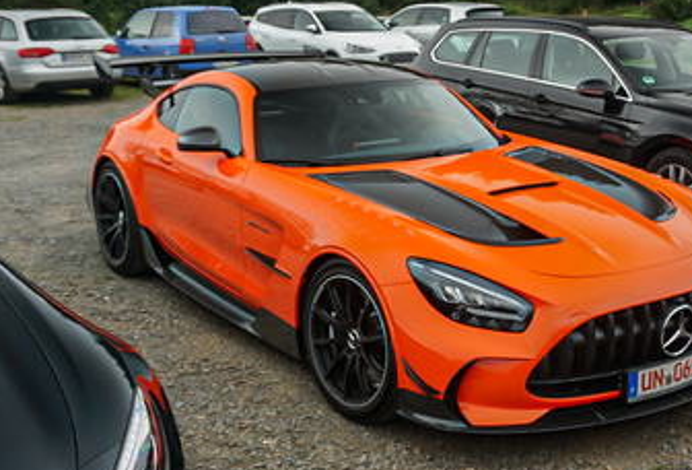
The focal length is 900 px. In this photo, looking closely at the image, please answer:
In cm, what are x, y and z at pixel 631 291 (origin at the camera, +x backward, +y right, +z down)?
(-345, 112, 23)

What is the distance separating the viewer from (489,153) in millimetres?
4851

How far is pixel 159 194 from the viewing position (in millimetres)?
5333

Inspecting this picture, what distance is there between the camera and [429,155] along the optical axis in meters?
4.77

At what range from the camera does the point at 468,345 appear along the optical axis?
134 inches

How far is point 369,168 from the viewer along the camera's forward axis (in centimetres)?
453

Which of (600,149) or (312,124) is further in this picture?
(600,149)

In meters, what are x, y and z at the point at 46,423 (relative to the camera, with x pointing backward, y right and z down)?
(-2.44, -0.75, 0.47)

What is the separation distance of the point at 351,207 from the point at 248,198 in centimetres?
69

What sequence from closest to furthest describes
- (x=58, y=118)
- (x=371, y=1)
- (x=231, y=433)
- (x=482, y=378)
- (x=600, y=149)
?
(x=482, y=378) < (x=231, y=433) < (x=600, y=149) < (x=58, y=118) < (x=371, y=1)

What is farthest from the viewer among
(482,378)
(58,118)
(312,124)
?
(58,118)

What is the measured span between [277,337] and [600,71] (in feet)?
13.4

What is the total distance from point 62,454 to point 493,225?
2017 millimetres

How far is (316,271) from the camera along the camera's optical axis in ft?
13.2

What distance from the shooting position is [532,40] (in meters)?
7.67

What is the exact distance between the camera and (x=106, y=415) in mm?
2522

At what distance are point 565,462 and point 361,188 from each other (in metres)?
1.51

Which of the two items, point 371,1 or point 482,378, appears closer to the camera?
point 482,378

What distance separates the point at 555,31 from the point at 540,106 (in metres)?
0.70

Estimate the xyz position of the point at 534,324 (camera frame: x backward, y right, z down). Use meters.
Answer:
(-3.35, 0.71, 0.34)

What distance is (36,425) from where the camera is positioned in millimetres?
2423

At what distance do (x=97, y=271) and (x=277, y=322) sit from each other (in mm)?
2376

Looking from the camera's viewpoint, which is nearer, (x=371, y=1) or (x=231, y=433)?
(x=231, y=433)
